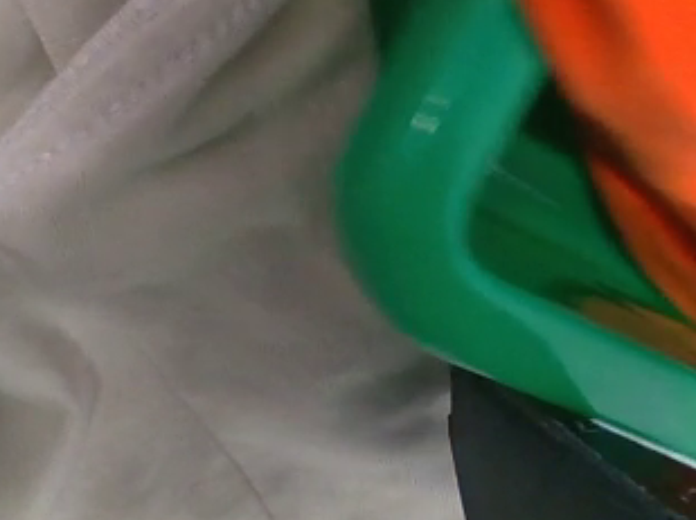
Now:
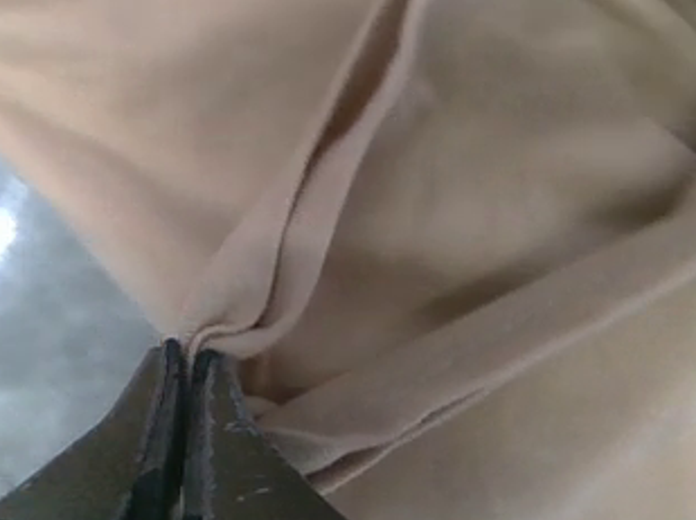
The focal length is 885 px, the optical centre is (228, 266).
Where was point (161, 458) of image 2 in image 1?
on the gripper
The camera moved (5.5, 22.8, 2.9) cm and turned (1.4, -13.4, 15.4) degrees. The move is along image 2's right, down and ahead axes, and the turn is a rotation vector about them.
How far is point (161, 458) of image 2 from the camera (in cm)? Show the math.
Match in image 1: it moves with the camera, so can't triangulate
Depth by eye ≈ 9.8 cm
